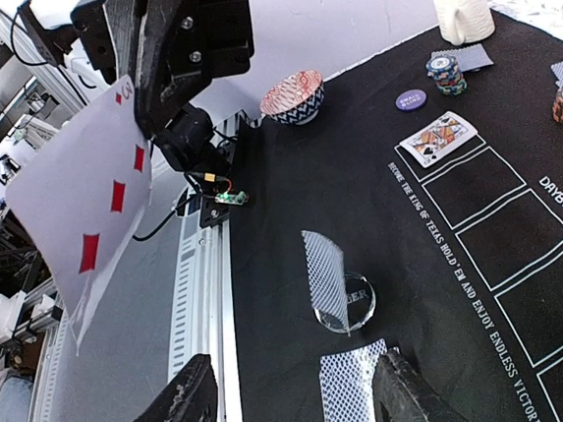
Looking through the gripper camera, what's the vertical distance between the gripper's aim line and the purple disc @ (410, 100) in metres?
up by 0.021 m

Would the purple disc @ (410, 100) remain out ahead of the end effector after it moves 0.6 m forward? (yes/no)
no

Looking at the image, does the purple disc @ (410, 100) sit to the right of the end effector? (yes/no)
yes

